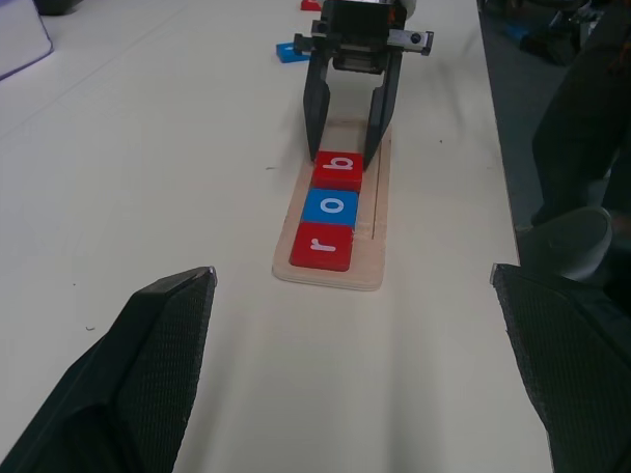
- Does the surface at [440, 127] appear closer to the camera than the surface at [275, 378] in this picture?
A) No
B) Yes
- A
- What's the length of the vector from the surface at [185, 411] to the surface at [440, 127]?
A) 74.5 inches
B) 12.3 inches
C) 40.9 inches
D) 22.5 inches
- B
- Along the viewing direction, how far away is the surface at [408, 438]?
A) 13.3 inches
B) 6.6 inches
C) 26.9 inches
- B
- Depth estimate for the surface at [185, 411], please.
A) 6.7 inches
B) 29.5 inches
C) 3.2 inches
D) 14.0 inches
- C
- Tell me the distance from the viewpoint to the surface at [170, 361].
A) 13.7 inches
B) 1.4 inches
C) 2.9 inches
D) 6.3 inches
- C
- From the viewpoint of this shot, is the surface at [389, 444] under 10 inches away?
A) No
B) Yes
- B
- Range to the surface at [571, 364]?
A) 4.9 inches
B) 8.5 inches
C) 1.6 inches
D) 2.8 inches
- D
